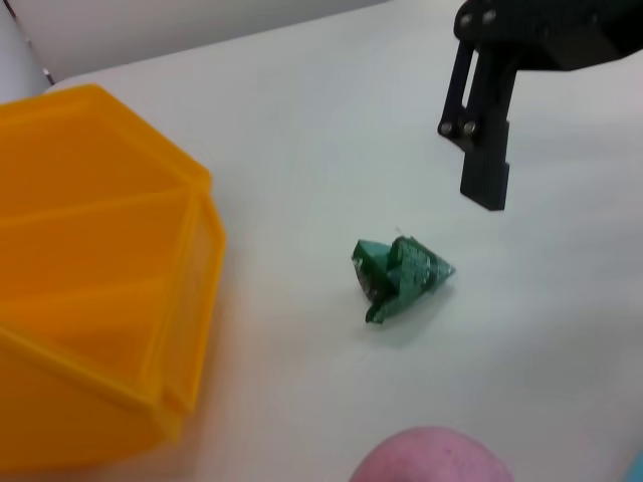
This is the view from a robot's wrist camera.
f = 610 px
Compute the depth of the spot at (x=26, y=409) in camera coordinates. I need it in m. I'd estimate 0.230 meters.
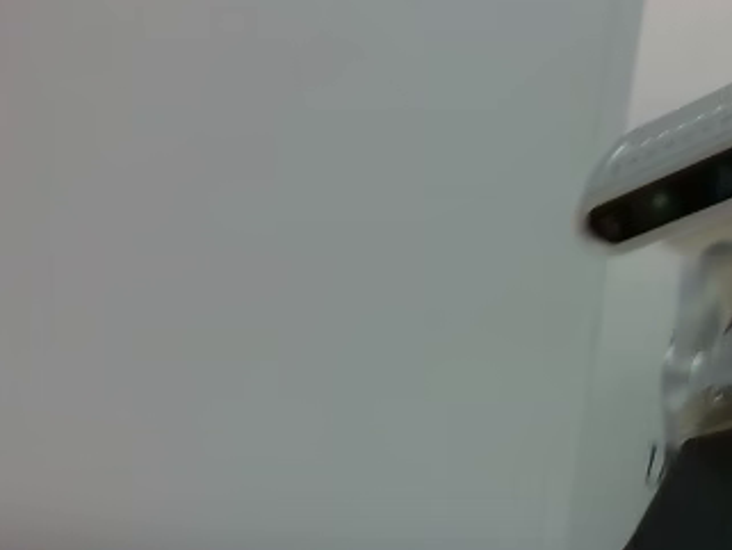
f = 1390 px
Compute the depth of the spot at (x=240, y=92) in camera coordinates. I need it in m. I'd estimate 0.796 meters.
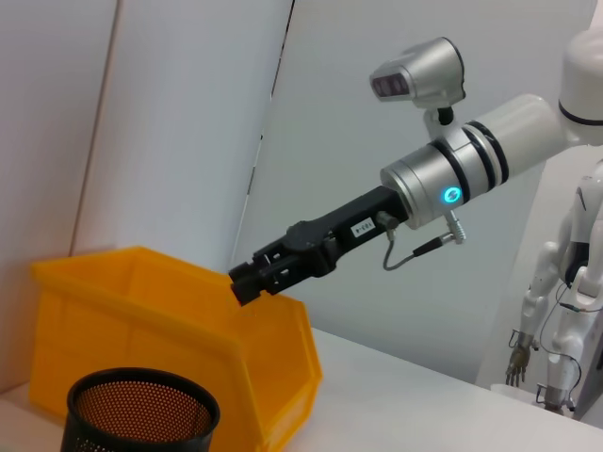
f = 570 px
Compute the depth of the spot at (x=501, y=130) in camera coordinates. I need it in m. I'd estimate 0.470 meters.
